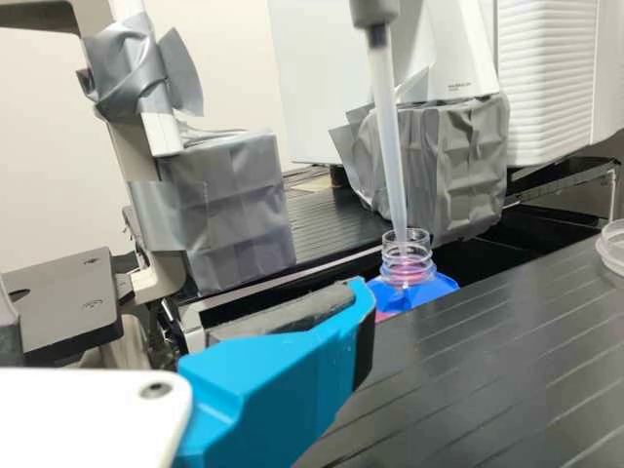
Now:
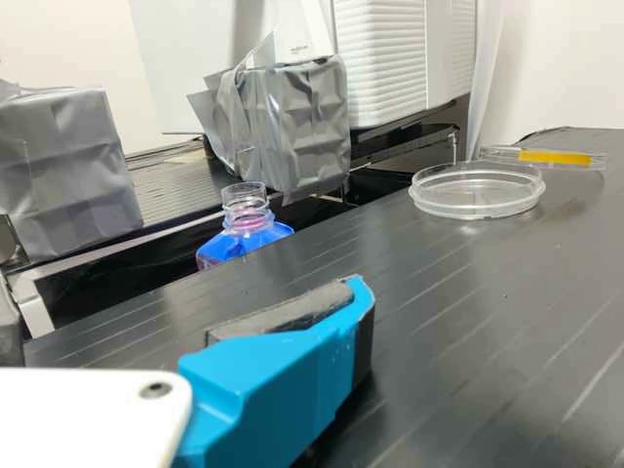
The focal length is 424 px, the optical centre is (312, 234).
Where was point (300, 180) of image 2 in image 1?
[451, 223]
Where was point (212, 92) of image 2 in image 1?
[352, 126]
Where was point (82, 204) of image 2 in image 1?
[247, 242]
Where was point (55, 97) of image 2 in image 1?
[233, 142]
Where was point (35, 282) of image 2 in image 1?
[200, 313]
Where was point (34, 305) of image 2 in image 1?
[197, 335]
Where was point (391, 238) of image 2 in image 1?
[591, 309]
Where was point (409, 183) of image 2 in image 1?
[551, 220]
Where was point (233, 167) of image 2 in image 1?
[370, 202]
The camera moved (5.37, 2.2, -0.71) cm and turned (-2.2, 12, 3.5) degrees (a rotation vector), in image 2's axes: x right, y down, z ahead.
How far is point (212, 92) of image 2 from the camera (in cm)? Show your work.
Match in image 1: (352, 126)
Lens distortion: small
Corrected for the turn = (352, 126) rotated by (2.2, -12, -3.5) degrees = (256, 108)
Disparity in x = 256 - 212 = 44 px
Pixels from centre = 256 - 312 = -56 px
Depth = (focal length * move right - pixels from centre * move ahead) / disparity = (424 * 5.37 - (-56) * (-0.71)) / 44 = (2276.88 - 39.76) / 44 = 2237.12 / 44 = 50.8 cm
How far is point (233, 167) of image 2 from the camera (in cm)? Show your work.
Match in image 1: (370, 202)
Lens distortion: small
Corrected for the turn = (370, 202) rotated by (2.2, -12, -3.5) degrees = (278, 185)
Disparity in x = 278 - 233 = 45 px
Pixels from centre = 278 - 312 = -34 px
Depth = (focal length * move right - pixels from centre * move ahead) / disparity = (424 * 5.37 - (-34) * (-0.71)) / 45 = (2276.88 - 24.14) / 45 = 2252.74 / 45 = 50.1 cm
